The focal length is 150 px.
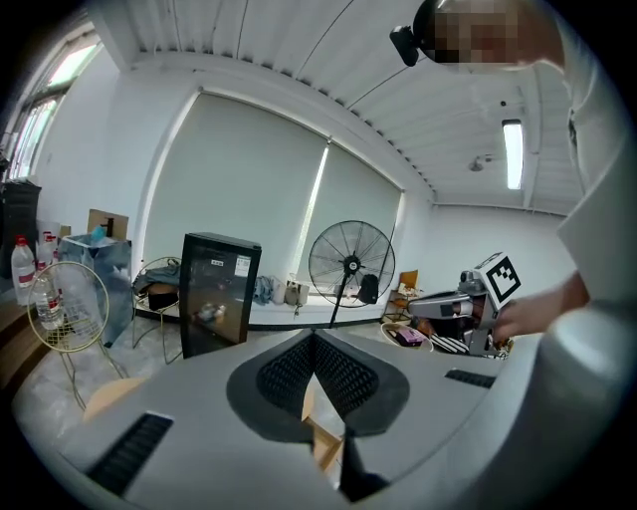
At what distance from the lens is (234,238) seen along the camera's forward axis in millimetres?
857

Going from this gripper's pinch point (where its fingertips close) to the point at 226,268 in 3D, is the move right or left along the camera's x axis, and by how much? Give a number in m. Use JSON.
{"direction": "left", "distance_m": 0.447}

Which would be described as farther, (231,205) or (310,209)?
(310,209)

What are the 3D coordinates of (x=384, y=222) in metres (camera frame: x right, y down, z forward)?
(1.210, -0.569, 2.467)

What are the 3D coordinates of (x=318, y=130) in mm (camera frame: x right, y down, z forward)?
(32, -1599, 1613)

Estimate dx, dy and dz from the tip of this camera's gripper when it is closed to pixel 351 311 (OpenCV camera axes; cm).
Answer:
(55.2, 81.7, 209.8)

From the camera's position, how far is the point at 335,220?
2.028 meters

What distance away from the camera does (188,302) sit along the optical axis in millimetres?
620

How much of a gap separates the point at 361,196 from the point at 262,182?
1432mm

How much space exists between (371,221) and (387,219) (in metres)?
0.417

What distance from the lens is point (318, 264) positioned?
132.3 cm

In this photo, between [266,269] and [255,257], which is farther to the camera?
[266,269]

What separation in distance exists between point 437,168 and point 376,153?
1.177 metres

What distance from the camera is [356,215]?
2165 millimetres

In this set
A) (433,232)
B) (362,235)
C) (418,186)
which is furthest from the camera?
(433,232)

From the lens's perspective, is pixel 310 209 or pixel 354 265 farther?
pixel 310 209

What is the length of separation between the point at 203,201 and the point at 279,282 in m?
1.195

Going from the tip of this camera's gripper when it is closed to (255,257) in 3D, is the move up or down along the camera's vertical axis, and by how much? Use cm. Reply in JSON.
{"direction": "up", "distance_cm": 4.1}

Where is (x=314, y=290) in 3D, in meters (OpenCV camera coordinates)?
(-0.023, 0.517, 2.162)

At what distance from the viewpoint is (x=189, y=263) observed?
600mm

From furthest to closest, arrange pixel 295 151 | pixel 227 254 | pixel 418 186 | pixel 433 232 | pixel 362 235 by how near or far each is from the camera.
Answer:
pixel 433 232 → pixel 418 186 → pixel 295 151 → pixel 362 235 → pixel 227 254

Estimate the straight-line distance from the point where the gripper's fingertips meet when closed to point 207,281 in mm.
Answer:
771

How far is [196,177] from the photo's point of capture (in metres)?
1.199

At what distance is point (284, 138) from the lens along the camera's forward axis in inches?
58.97

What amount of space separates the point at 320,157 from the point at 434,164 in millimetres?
1924

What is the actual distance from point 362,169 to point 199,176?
7.034ft

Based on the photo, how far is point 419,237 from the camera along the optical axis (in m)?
2.721
